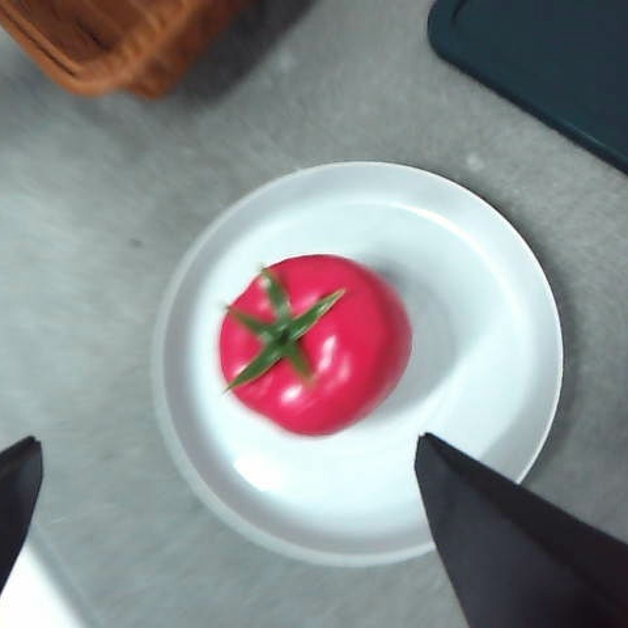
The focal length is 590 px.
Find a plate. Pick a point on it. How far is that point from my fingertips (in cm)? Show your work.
Where the fingertips would meet: at (233, 454), depth ≈ 12.3 cm
Plate: at (192, 394), depth ≈ 30.4 cm
Ahead = object depth − fingertip depth = 30.4 − 12.3 = 18.1 cm
Right of the fingertips ≈ -2.0 cm
Down from the fingertips ≈ 1.3 cm
Straight-line distance = √(ahead² + right² + down²) = √(18.1² + (-2.0)² + 1.3²) = 18.3 cm
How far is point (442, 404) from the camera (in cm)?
26.5
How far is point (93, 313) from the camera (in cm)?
34.5
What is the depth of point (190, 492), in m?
0.300
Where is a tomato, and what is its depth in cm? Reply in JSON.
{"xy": [314, 344], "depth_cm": 23.2}
